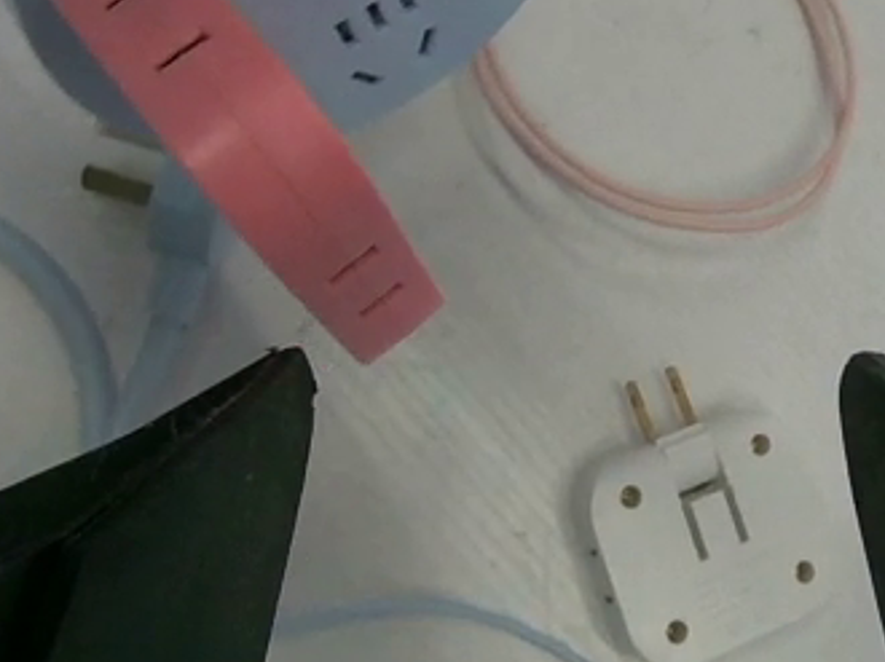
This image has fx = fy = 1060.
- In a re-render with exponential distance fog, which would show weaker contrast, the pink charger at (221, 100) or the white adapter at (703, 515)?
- the white adapter
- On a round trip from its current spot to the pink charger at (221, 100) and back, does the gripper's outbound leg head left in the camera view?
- yes
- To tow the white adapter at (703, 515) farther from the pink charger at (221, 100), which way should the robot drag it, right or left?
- right
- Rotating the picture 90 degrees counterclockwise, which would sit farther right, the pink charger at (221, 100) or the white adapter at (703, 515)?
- the white adapter
